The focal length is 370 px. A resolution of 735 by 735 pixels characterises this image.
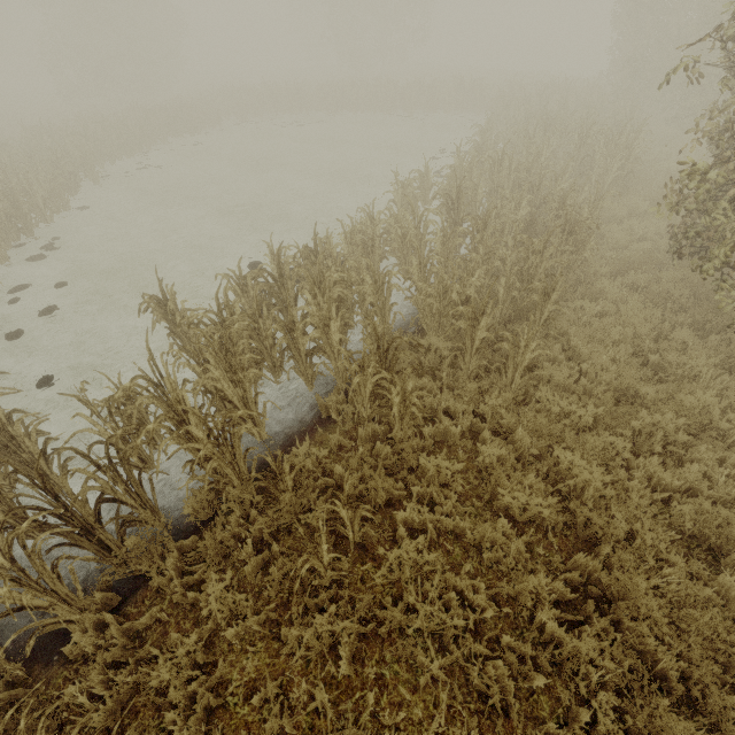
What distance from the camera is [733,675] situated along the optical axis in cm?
341

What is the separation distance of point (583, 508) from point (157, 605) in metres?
4.89

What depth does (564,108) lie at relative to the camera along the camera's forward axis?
52.4ft

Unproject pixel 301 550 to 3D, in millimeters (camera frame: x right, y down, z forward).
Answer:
(-798, 2214, 4441)

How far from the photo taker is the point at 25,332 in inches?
352

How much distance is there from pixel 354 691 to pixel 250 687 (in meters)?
1.00

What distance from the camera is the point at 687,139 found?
50.3 feet

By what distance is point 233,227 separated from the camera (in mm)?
13445

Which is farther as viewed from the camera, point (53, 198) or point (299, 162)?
point (299, 162)

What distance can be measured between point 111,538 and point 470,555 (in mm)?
4141

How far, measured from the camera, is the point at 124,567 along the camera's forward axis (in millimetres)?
3986

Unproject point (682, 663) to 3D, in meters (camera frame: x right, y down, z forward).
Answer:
(2.74, 2.57, 3.19)

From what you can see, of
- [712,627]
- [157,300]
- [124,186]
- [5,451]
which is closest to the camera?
[712,627]

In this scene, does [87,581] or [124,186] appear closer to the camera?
[87,581]

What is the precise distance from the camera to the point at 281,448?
220 inches

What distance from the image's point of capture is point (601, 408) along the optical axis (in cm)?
499

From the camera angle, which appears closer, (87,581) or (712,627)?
(712,627)

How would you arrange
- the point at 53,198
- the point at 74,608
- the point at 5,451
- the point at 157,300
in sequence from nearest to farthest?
1. the point at 74,608
2. the point at 5,451
3. the point at 157,300
4. the point at 53,198

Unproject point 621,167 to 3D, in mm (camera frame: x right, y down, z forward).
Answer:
(7809, -6152, 11281)

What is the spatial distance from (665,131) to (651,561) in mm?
20028

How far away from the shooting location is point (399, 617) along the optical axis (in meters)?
3.63

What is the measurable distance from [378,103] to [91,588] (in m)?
30.7

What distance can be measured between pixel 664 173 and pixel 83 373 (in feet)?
59.1
